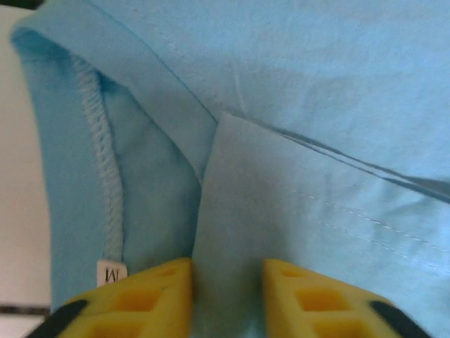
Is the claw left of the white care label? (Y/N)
N.
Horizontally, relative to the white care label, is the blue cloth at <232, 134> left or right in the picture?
right
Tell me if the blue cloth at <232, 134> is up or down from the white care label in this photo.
up
